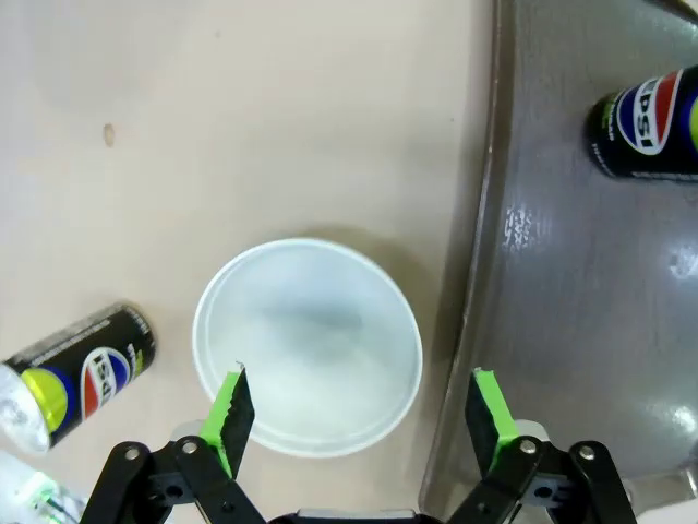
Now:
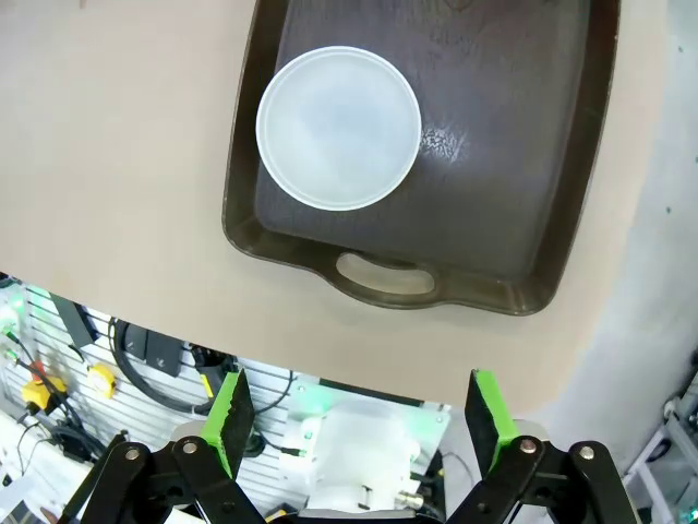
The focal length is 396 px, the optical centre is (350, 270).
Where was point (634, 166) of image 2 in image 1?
out of view
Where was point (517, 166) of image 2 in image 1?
out of view
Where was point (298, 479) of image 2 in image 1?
out of view
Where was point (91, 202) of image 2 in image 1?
hidden
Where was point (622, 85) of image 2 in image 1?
out of view
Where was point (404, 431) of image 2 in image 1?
out of view
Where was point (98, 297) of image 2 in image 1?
out of view
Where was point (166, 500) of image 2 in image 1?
on the gripper
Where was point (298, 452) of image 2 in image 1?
out of view
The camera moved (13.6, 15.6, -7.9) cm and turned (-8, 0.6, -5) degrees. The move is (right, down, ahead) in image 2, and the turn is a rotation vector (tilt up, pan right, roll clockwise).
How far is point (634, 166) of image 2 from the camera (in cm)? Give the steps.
Same point in image 1: out of view, so can't triangulate
Depth ~ 28.0 cm
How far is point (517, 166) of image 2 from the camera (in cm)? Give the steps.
Same point in image 1: out of view, so can't triangulate
Depth ~ 29.3 cm
